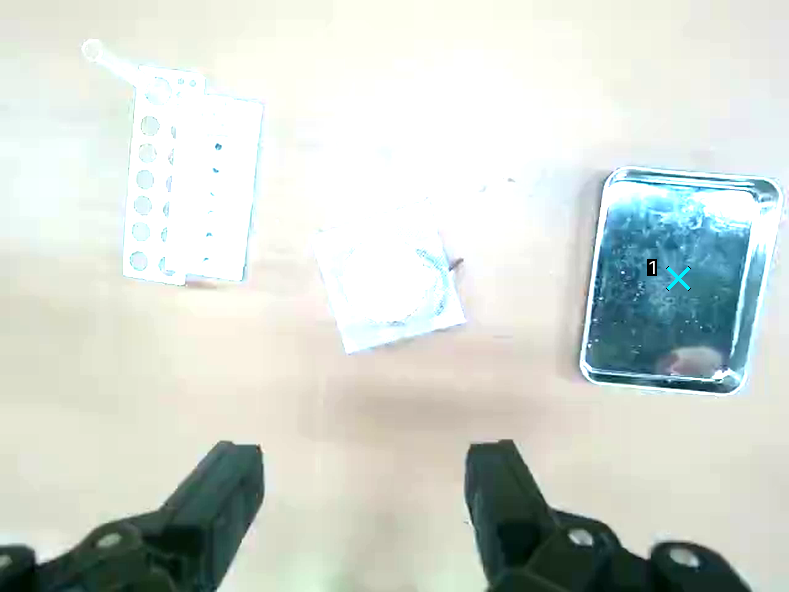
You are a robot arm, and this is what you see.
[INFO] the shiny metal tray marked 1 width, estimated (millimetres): 206
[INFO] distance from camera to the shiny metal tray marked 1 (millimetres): 584
